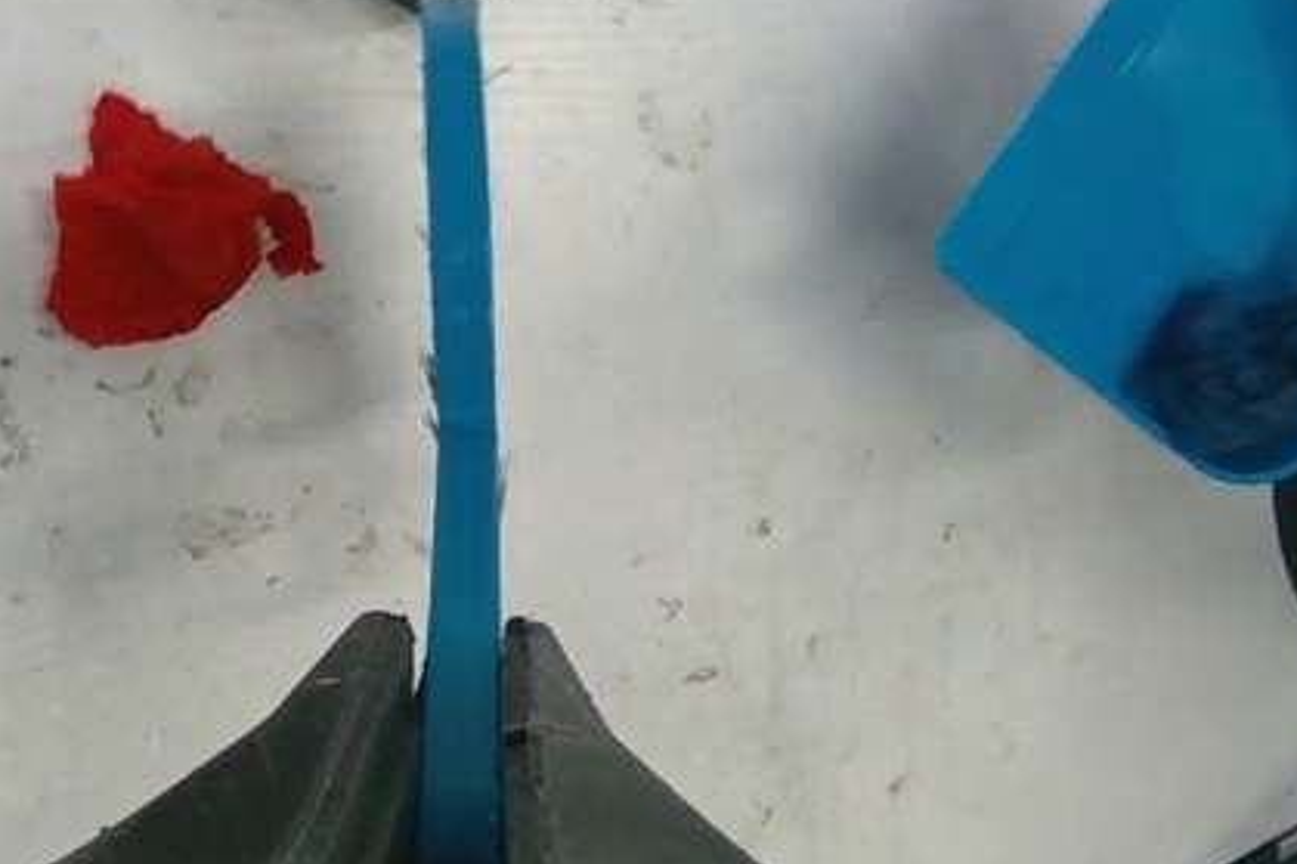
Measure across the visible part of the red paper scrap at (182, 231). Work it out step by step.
Physical size ≈ 4.4 cm
Opposite edges: (121, 346), (225, 152)
Apparent size = √((225 - 121)² + (346 - 152)²) = 220 px
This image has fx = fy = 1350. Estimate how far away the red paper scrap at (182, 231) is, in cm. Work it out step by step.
Distance = focal length · physical size / apparent size = 1350 · 4.4 / 220 = 27.0 cm
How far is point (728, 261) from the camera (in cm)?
35.6
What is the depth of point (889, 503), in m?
0.404
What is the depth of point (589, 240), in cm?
33.2
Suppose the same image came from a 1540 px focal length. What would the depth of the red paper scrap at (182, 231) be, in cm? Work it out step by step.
Distance = focal length · physical size / apparent size = 1540 · 4.4 / 220 = 30.8 cm
